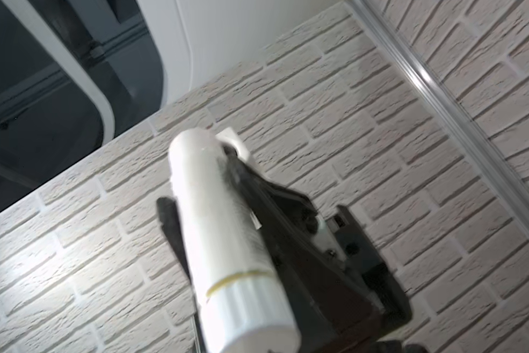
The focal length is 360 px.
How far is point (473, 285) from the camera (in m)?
0.69
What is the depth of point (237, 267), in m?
0.10
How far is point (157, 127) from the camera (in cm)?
80.6
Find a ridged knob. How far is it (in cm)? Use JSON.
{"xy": [247, 307], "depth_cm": 9.1}
